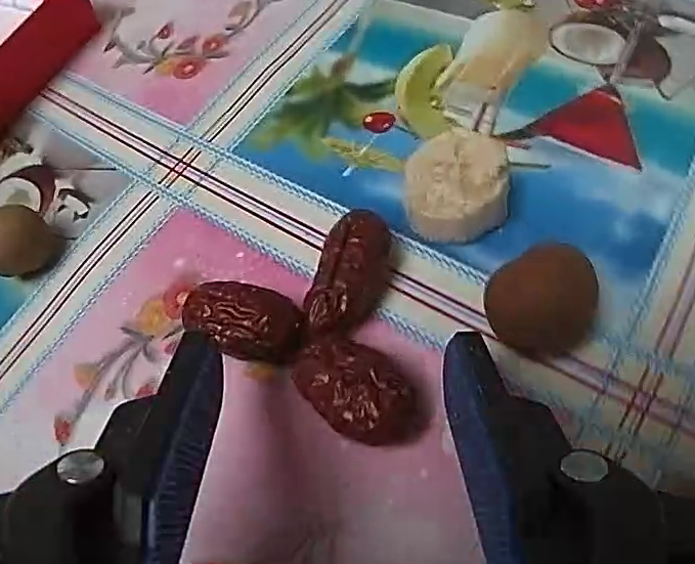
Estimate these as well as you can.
The point at column 417, row 306 appears at a camera distance of 150 mm.
From the viewpoint of this photo, the point at column 611, row 59 is 175 mm away.
The range from the camera to the point at column 246, row 385 is 148 mm.
Measured point to point, the point at column 437, row 348 and the point at column 552, row 18 are 119 mm apart.
In camera coordinates, the point at column 261, row 523 has a depth of 131 mm.
The photo places the point at column 129, row 31 at a depth of 232 mm.
